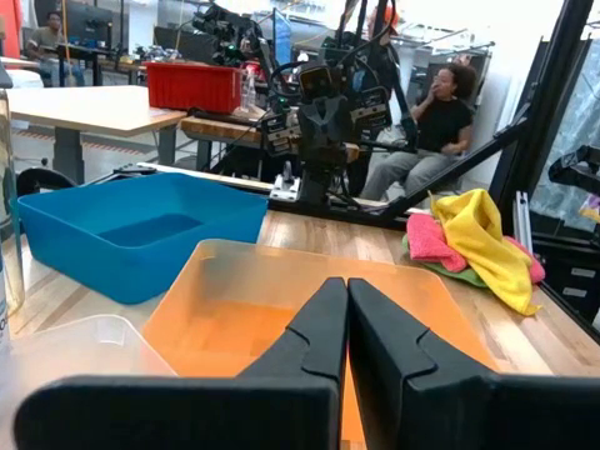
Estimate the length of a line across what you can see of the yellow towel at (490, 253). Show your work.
True size ~ 19.7 cm
Edge pixels: (454, 197), (529, 314)
Size in the image = sqrt((529 - 454)**2 + (314 - 197)**2) = 139 px
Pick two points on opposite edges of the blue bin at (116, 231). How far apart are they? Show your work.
True size ~ 27.6 cm
Edge pixels: (34, 256), (261, 220)
Size in the image = sqrt((261 - 34)**2 + (256 - 220)**2) = 230 px
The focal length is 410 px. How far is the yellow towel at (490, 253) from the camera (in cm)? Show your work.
Depth = focal length * true size / size in the image = 410 * 19.7 / 139 = 58.1 cm
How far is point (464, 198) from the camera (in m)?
0.62
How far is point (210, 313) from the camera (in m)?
0.42
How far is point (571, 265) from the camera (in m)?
0.79
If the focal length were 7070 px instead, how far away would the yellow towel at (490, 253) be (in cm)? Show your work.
Depth = focal length * true size / size in the image = 7070 * 19.7 / 139 = 1002.0 cm
